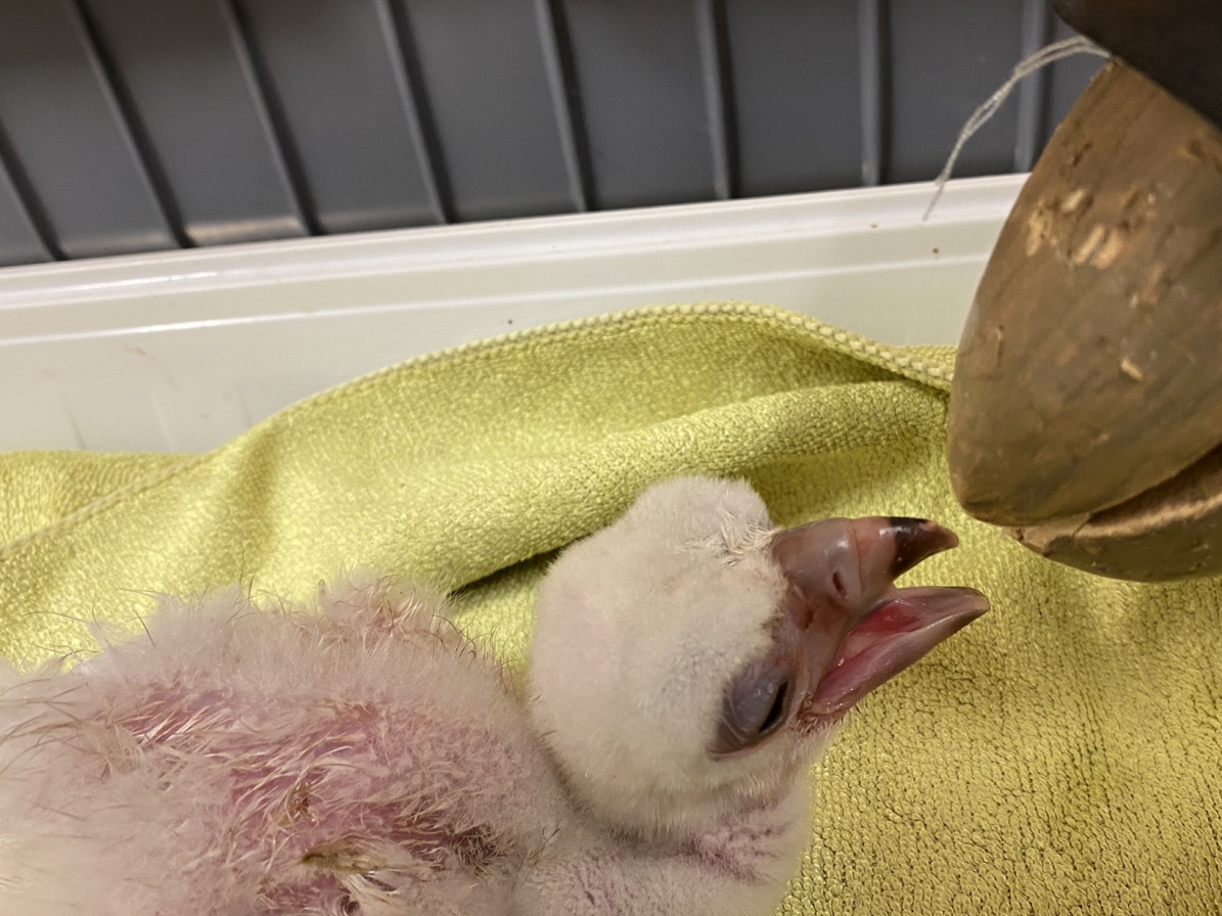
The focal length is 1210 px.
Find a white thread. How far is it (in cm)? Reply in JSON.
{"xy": [1004, 94], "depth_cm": 23.0}
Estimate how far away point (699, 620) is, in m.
0.247
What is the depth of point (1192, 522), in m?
0.198
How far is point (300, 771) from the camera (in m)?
0.241
